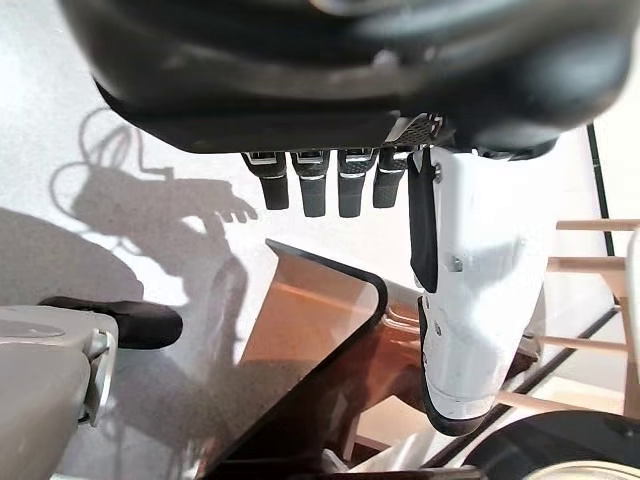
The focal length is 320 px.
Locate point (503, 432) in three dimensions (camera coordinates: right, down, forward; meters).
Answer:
(0.283, 0.320, 0.517)

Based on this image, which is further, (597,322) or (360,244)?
(597,322)

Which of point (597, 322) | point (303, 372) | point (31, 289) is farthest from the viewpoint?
point (597, 322)

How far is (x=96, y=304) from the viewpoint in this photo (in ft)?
1.440

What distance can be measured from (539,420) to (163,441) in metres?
0.574

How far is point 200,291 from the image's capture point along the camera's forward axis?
523 mm

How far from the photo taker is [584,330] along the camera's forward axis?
4.001ft

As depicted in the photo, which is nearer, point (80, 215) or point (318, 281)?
point (80, 215)

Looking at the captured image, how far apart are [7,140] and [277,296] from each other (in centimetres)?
44.0

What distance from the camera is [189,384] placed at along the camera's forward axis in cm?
50.1

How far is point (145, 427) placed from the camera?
0.464 metres

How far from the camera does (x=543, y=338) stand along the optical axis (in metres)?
1.049

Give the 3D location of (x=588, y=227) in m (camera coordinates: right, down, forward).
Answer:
(0.697, -0.020, 0.856)

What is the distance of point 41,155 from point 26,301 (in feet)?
0.634

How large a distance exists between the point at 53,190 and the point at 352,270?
0.423 m

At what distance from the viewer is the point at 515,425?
0.514 metres

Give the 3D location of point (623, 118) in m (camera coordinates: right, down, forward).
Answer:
(1.229, -0.486, 1.323)

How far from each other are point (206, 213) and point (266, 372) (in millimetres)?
300

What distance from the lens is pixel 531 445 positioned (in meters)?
0.475

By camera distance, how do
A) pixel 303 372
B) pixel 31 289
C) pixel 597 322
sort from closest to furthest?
1. pixel 31 289
2. pixel 303 372
3. pixel 597 322

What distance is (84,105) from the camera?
0.461m

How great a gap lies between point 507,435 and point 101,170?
74.2 centimetres

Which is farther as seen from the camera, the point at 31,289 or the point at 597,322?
the point at 597,322
